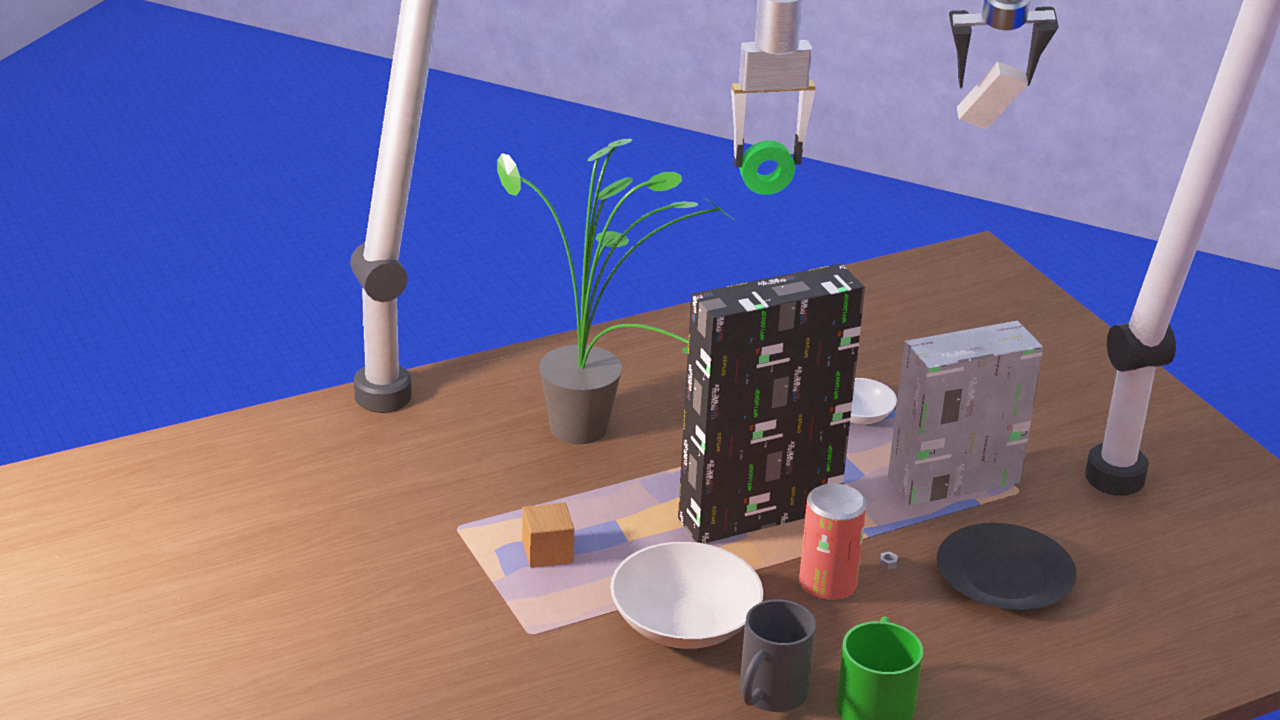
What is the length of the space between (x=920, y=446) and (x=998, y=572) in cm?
17.6

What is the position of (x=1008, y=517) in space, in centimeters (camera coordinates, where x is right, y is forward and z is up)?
(44.3, 255.7, -18.9)

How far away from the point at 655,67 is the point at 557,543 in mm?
3032

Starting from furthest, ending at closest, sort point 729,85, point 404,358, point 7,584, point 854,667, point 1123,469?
point 729,85, point 404,358, point 1123,469, point 7,584, point 854,667

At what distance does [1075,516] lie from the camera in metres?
2.564

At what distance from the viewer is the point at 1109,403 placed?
2.773m

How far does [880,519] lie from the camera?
8.341 ft

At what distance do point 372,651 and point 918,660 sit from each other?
0.588 meters

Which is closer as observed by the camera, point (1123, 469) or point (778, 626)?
point (778, 626)

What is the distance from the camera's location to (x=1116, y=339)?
2516 millimetres

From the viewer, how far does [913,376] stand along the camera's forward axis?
2.499 metres

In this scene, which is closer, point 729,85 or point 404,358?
point 404,358

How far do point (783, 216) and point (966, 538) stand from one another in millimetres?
2559

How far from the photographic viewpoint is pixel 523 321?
14.974 feet

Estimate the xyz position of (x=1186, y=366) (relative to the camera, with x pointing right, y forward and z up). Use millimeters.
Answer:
(1159, 4514, -14)

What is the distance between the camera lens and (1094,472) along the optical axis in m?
2.602

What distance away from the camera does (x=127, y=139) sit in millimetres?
5197
